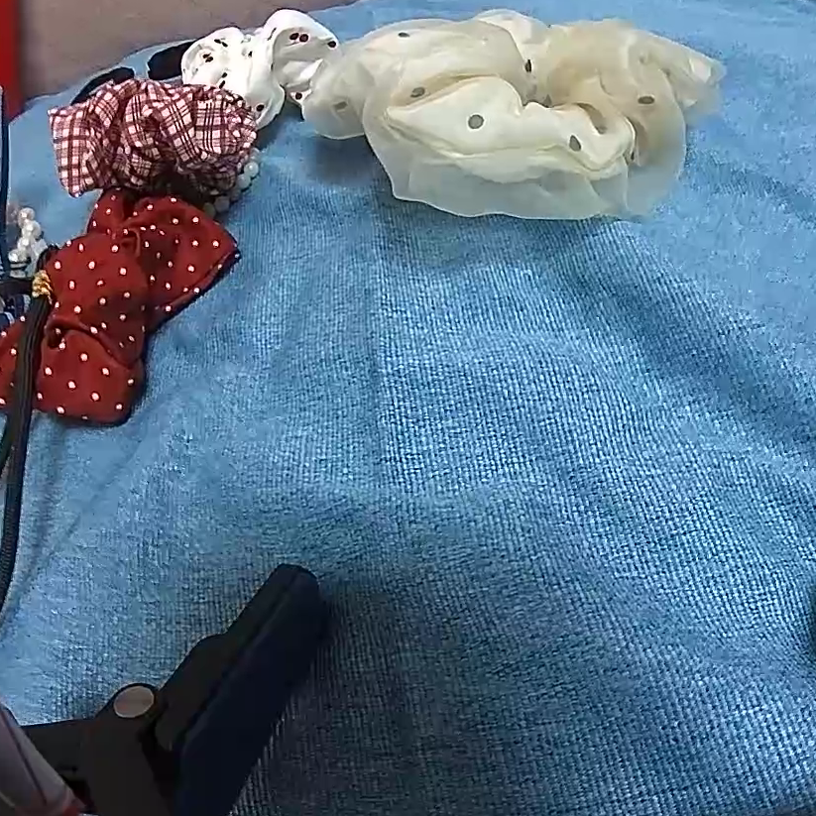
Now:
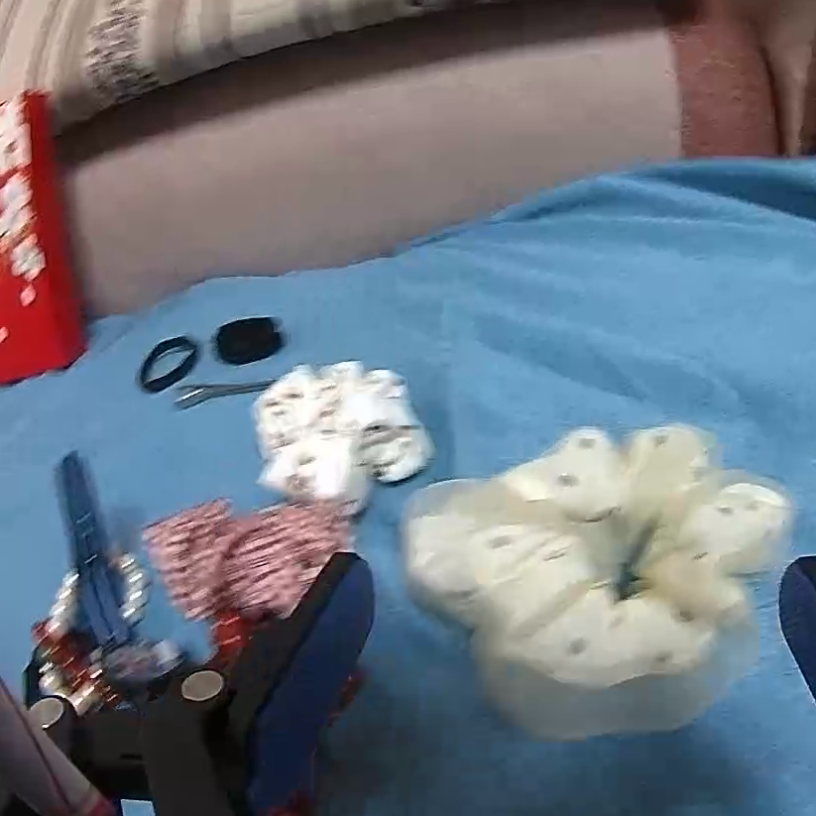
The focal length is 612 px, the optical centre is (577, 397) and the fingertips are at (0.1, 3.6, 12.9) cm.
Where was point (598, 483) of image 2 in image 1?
[512, 41]
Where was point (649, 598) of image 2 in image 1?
[562, 109]
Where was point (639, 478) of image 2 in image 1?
[557, 45]
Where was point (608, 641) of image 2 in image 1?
[512, 120]
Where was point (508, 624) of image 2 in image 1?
[393, 89]
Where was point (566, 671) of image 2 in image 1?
[464, 150]
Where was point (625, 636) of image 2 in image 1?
[532, 119]
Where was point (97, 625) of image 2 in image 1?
out of view
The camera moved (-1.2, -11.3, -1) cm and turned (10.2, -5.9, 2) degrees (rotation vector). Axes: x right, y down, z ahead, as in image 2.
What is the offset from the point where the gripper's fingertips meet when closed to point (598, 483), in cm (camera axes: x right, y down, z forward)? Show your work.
Same point in image 1: (512, 41)
Lens distortion: too large to triangulate
Depth by eye ≈ 20.8 cm
Right of the camera = (x − centre x) × depth ÷ focal length = (598 − 577) × 20.8 ÷ 612 = 0.7 cm
Down from the camera = (y − centre y) × depth ÷ focal length = (483 − 397) × 20.8 ÷ 612 = 2.9 cm
From the fingertips = (right, down, depth) − fingertips = (0.7, 2.9, 20.8) − (0.1, 3.6, 12.9) = (0.6, -0.7, 7.9) cm
Between the fingers? no
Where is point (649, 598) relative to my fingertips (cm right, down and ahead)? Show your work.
Same point in image 1: (562, 109)
Lens distortion: too large to triangulate
Depth by eye ≈ 17.7 cm
Right of the camera ≈ 2.2 cm
Down from the camera ≈ 6.1 cm
From the fingertips = (right, down, depth) − fingertips = (2.2, 6.1, 17.7) − (0.1, 3.6, 12.9) = (2.1, 2.5, 4.8) cm
Between the fingers? no
